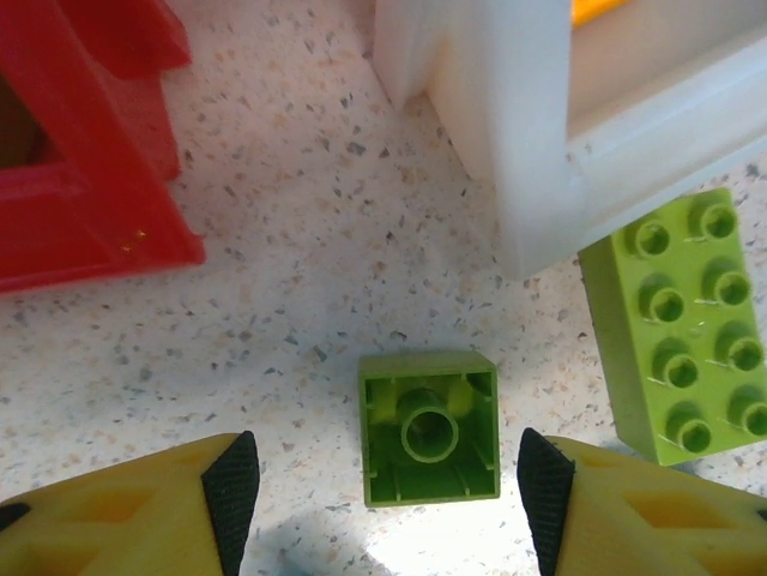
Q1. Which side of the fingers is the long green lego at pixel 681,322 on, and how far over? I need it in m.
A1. 0.071 m to the right

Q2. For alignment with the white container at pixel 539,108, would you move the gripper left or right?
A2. Right

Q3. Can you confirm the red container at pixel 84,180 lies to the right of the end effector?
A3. No

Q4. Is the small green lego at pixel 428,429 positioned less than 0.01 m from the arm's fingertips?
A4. No

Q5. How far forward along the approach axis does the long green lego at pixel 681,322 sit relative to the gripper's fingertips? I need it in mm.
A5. 30 mm

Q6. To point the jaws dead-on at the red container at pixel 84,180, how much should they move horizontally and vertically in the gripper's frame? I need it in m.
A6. 0.051 m to the left, 0.054 m up

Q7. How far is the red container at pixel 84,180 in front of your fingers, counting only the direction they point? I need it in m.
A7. 0.008 m

